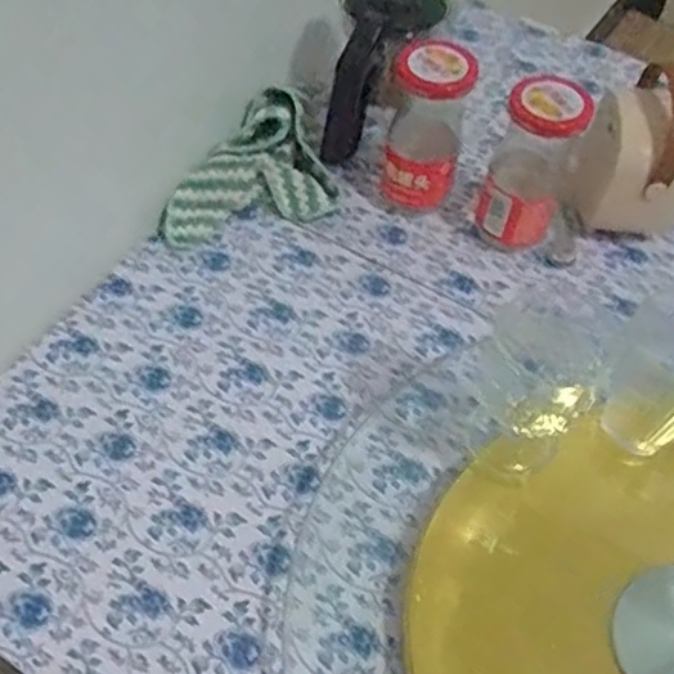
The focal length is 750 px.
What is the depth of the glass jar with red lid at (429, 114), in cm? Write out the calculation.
Endpoints: (443, 39), (402, 209)
Real size ≈ 13.8 cm
Size in pixels = √((443 - 402)² + (209 - 39)²) = 175 px
Distance from the camera = focal length × real size / size in pixels = 750 × 13.8 / 175 = 59.1 cm
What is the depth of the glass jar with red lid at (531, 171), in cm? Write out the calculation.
Endpoints: (561, 76), (497, 246)
Real size ≈ 13.8 cm
Size in pixels = √((561 - 497)² + (246 - 76)²) = 182 px
Distance from the camera = focal length × real size / size in pixels = 750 × 13.8 / 182 = 56.9 cm
